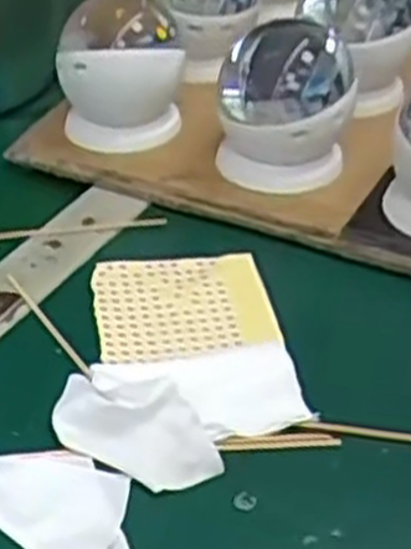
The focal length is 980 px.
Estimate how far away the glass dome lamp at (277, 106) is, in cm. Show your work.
Edge pixels: (288, 17), (287, 195)
Actual size ≈ 9.7 cm
Size in the image = √((288 - 287)² + (195 - 17)²) = 178 px
Depth = focal length × actual size / size in the image = 980 × 9.7 / 178 = 53.4 cm
